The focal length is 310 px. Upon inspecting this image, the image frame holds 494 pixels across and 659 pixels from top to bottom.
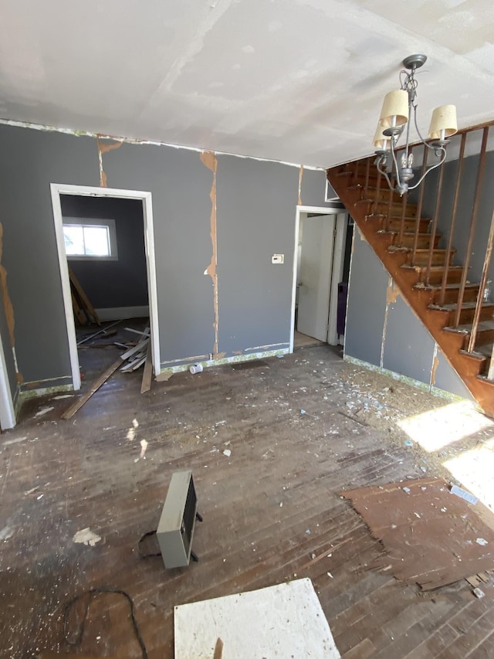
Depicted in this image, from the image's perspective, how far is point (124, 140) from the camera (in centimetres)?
316

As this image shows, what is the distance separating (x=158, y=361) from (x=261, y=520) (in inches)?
95.4

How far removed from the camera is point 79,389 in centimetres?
343

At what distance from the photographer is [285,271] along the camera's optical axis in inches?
171

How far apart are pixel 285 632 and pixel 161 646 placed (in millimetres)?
495

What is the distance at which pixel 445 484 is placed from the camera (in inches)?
82.0

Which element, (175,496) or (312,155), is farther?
(312,155)

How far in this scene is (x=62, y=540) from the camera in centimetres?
168

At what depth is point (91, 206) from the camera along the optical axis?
246 inches

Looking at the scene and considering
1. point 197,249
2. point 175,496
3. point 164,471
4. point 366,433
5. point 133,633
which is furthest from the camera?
point 197,249

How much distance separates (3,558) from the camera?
5.17 feet

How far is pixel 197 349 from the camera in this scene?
4.00 m

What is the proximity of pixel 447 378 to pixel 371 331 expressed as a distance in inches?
40.4

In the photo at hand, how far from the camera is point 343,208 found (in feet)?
14.7

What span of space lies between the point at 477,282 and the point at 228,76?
332 cm

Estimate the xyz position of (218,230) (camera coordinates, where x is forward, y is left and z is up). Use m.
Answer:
(3.80, 0.34, 1.20)

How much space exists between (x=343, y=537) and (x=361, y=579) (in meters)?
0.22

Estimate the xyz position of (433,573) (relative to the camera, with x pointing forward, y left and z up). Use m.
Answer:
(1.51, -0.90, -1.18)

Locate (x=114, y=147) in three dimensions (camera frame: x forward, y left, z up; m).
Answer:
(3.13, 1.33, 1.82)

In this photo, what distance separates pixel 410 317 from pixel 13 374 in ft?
13.7

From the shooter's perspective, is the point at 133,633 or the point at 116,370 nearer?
the point at 133,633

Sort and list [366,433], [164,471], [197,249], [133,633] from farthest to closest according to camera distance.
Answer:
1. [197,249]
2. [366,433]
3. [164,471]
4. [133,633]

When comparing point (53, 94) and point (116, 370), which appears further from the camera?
point (116, 370)
